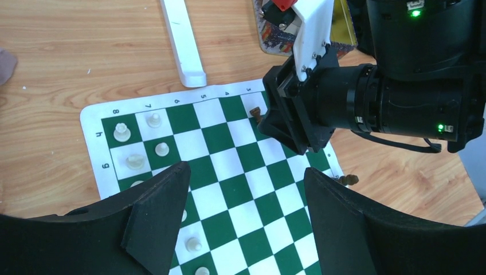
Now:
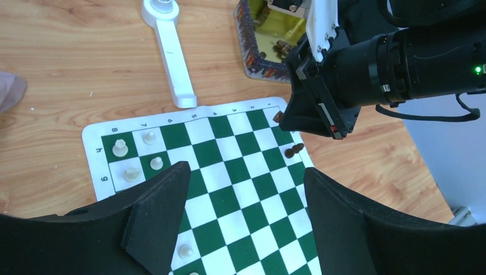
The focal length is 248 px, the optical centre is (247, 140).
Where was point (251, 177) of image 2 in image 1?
[266, 165]
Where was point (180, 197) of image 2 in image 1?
on the gripper
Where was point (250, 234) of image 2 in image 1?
[263, 226]
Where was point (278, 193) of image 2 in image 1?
[294, 182]
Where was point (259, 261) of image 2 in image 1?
[273, 255]
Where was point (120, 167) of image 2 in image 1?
[122, 152]
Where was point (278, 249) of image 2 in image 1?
[293, 242]
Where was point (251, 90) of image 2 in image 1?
[267, 67]
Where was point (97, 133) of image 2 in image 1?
[96, 115]
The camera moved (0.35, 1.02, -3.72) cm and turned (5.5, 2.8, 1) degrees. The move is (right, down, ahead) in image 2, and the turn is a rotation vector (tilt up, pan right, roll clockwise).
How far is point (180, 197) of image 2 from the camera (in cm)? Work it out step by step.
In image 1: it moves with the camera, so can't triangulate
Depth by eye: about 13.2 cm
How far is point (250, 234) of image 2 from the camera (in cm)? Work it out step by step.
In image 1: (263, 226)
Lens distortion: small
With the camera's turn undone = (263, 226) rotated by (-5.5, -2.8, -1) degrees = (253, 253)
Disparity in y = 253 - 234 = 19 px
Pixels from centre = 253 - 140 = 113 px
Depth = (focal length * move down - pixels from centre * move ahead) / disparity = (248 * 1.02 - 113 * (-3.72)) / 19 = (252.96 - (-420.36)) / 19 = 673.32 / 19 = 35.4 cm
